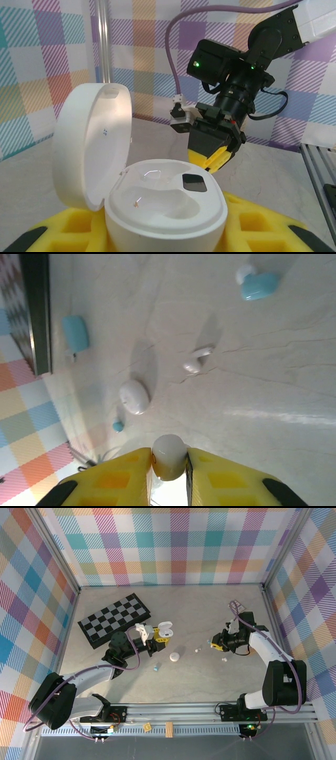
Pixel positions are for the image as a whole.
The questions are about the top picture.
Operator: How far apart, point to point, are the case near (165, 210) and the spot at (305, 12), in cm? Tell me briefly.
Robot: It comes to 32.8 centimeters.
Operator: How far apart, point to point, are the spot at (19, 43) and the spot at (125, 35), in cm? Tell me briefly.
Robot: It comes to 35.1 centimeters.
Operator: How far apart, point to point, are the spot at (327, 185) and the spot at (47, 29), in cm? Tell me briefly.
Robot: It comes to 82.2 centimeters.
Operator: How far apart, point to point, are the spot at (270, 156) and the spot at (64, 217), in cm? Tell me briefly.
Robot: It comes to 61.3 centimeters.
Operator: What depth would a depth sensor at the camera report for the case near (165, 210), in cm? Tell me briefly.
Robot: Roughly 5.9 centimeters from the viewpoint.
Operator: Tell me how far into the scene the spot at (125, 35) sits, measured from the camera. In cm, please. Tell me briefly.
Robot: 75.9 centimeters from the camera.
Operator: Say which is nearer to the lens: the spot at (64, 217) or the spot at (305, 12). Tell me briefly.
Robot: Pretty sure it's the spot at (64, 217).
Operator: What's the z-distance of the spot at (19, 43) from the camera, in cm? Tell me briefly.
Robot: 52.0 centimeters from the camera.
